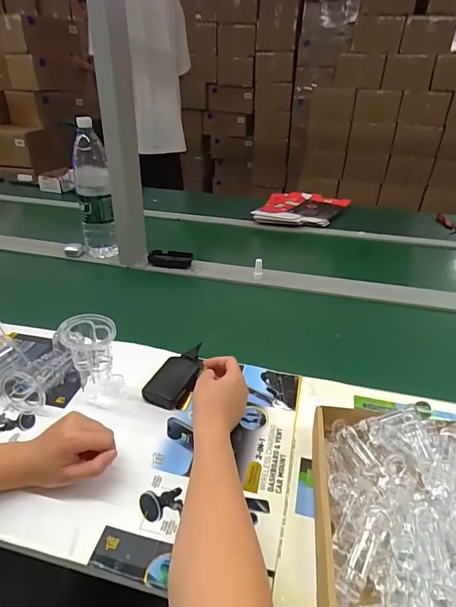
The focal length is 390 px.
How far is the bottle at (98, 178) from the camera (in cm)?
98.8
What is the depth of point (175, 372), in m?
0.60
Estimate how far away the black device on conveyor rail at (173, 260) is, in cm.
100.7
